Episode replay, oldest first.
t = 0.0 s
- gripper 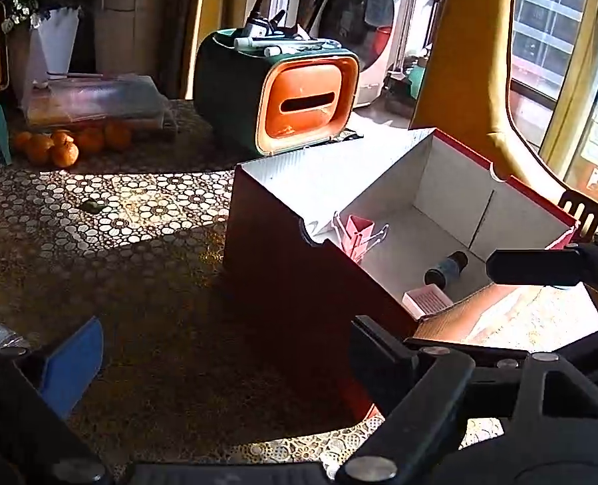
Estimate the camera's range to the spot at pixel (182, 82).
Approx. 68.9 inches.
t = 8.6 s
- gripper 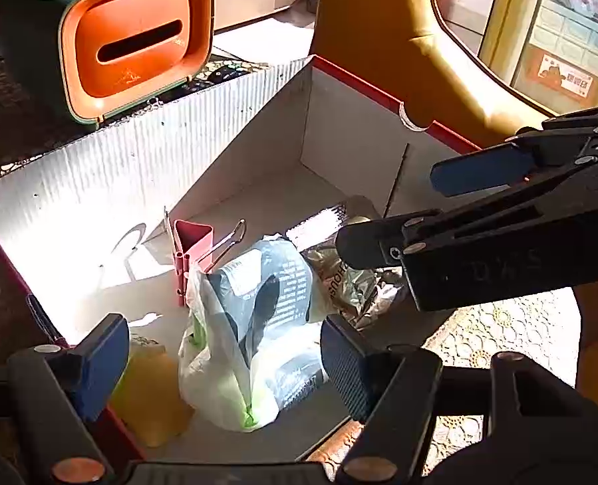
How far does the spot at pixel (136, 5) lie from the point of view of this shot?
Approx. 15.8 inches.
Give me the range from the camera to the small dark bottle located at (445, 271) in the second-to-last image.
Approx. 19.2 inches.
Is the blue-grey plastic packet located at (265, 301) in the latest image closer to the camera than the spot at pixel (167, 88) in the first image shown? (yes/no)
Yes.
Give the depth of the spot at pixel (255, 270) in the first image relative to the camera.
Approx. 16.8 inches.
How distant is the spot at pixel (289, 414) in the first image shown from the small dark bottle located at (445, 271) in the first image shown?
Approx. 8.8 inches.
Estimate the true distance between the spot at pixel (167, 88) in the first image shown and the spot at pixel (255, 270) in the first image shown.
Approx. 61.5 inches.
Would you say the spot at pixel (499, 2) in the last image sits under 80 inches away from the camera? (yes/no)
Yes.
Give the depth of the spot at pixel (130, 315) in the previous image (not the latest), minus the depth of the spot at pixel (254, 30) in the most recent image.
-60.2 inches.
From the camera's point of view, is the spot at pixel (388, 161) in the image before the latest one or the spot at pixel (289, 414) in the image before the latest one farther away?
The spot at pixel (388, 161) in the image before the latest one.
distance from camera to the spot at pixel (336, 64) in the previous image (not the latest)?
Approx. 25.3 inches.
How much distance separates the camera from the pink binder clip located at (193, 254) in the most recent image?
Approx. 11.9 inches.
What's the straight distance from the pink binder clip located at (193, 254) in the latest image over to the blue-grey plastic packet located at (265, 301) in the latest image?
Approx. 2.9 inches.
